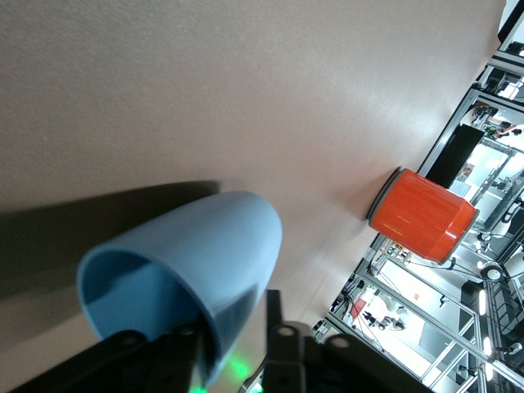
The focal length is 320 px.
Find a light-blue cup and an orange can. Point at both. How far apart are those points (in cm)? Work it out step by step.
Light-blue cup: pixel (202, 258), depth ≈ 12.2 cm
Orange can: pixel (413, 210), depth ≈ 71.1 cm
Offset in the image plane ≈ 36.0 cm
Depth offset = 71.1 - 12.2 = 58.9 cm
Straight-line distance = √(offset in the image plane² + depth offset²) = √(36.0² + 58.9²) = 69.0 cm
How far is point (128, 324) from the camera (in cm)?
15.2
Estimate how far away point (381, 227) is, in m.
0.770
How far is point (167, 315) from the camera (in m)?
0.172
